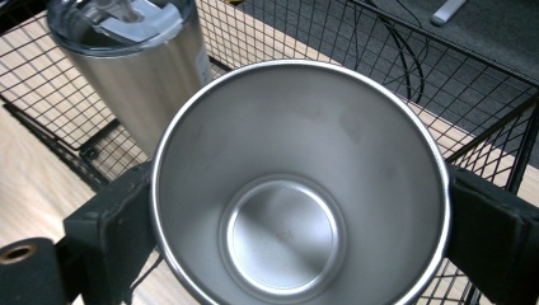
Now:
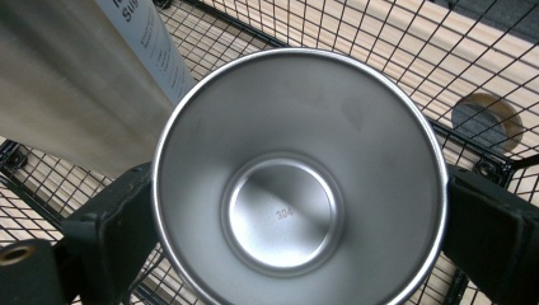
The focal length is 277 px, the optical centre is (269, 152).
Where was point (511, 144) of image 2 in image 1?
hidden
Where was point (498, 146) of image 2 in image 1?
hidden
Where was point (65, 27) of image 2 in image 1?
[186, 85]
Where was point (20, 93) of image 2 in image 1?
[160, 108]
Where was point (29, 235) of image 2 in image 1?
hidden
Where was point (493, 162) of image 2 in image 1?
hidden
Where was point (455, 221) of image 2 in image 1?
on the gripper
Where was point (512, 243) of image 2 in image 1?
on the gripper
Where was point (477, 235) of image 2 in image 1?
on the gripper
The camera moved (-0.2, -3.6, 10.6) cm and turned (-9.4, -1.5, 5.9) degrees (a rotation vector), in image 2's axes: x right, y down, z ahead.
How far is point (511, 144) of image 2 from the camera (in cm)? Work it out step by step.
Match in image 1: hidden, so can't triangulate
Depth by eye ≈ 19.5 cm
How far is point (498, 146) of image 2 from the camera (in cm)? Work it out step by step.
Match in image 1: hidden, so can't triangulate
Depth by eye ≈ 19.3 cm
